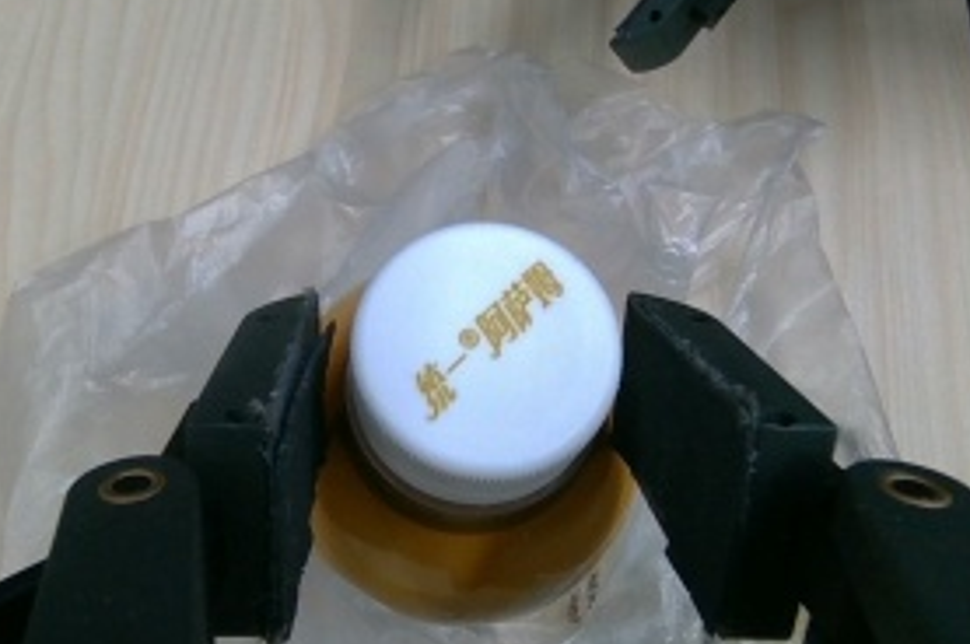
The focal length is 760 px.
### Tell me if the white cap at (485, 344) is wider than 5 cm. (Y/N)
N

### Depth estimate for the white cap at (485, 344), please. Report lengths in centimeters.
8.0 cm

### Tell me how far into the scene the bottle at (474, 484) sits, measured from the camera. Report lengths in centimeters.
7.8 cm

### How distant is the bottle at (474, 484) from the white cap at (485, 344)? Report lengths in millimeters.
14 mm

